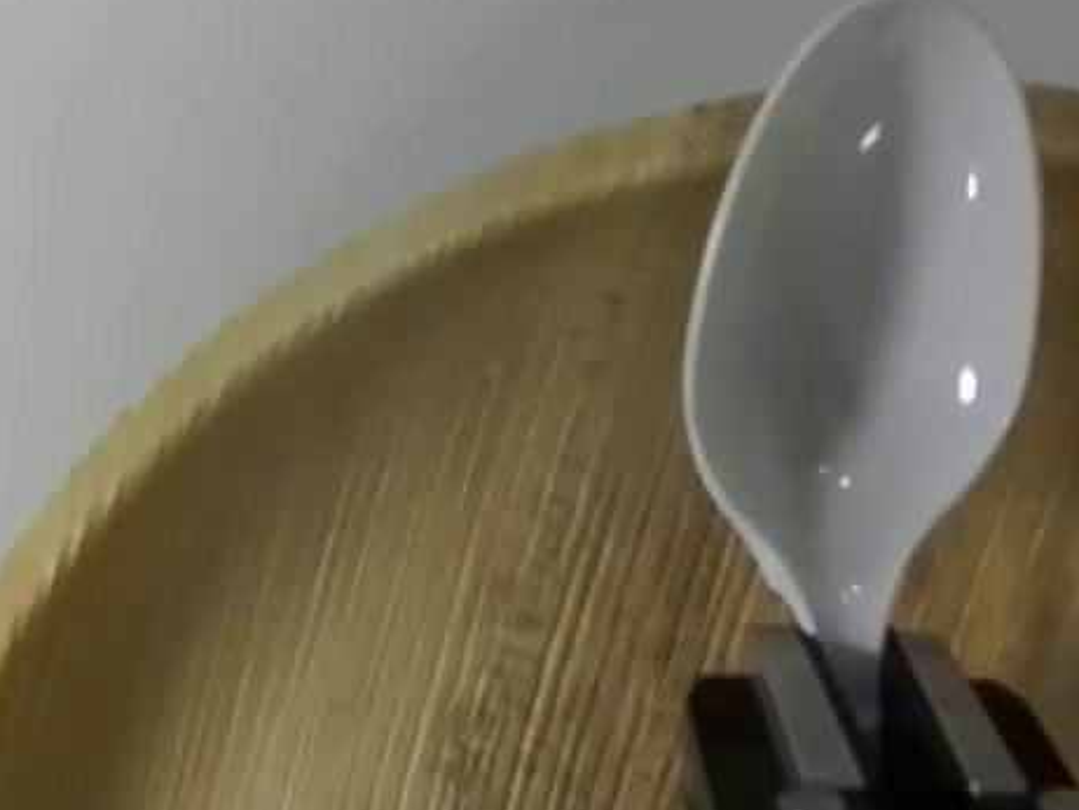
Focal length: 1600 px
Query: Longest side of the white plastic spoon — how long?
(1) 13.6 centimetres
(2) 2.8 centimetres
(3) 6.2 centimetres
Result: 3
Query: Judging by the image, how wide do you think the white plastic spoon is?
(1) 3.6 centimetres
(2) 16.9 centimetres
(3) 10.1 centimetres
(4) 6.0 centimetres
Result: 1
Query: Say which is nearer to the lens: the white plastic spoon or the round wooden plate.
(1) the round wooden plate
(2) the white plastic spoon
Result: 2
